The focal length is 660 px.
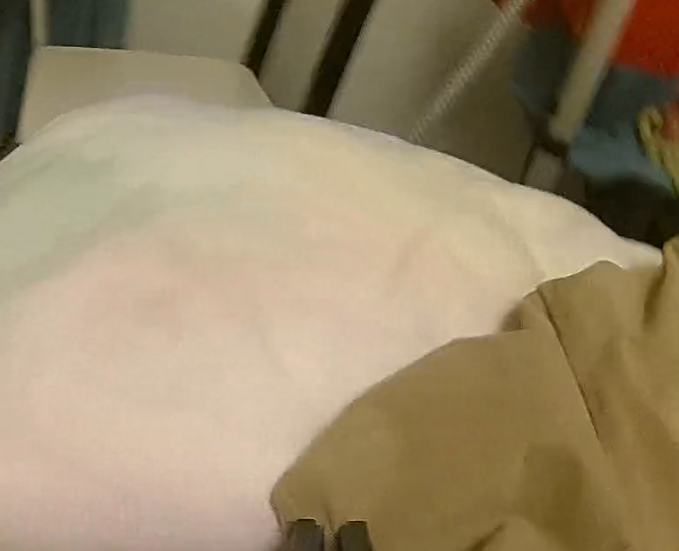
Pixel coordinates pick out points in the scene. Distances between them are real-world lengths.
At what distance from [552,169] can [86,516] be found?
789 millimetres

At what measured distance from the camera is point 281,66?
1.075 meters

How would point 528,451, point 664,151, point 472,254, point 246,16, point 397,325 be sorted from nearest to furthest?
point 528,451
point 397,325
point 472,254
point 664,151
point 246,16

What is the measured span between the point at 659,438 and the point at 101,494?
0.166m

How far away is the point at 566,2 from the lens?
30.90 inches

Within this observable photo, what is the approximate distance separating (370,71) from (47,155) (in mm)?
1187

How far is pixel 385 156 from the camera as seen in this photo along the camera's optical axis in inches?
11.53

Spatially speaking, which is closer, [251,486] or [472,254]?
[251,486]

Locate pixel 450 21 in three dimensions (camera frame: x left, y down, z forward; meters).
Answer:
(-0.224, -0.526, 1.276)

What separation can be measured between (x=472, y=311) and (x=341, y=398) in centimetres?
7.0

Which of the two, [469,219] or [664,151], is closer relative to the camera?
[469,219]

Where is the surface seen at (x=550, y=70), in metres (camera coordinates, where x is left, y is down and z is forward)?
(-0.296, -0.300, 0.883)

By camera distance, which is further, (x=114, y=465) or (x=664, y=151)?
(x=664, y=151)

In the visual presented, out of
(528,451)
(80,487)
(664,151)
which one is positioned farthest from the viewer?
(664,151)

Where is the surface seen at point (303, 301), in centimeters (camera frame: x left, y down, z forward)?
(1.1, 0.8, 20.9)

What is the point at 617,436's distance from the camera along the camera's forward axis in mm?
192

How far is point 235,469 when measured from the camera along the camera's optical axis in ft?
0.506

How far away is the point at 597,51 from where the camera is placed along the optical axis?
73.8 centimetres

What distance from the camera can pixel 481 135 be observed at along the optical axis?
4.037ft

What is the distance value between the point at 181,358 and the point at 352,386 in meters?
0.049

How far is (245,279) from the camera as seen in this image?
208 millimetres

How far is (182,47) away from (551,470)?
144.7cm

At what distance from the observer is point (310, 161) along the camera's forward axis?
0.892 ft
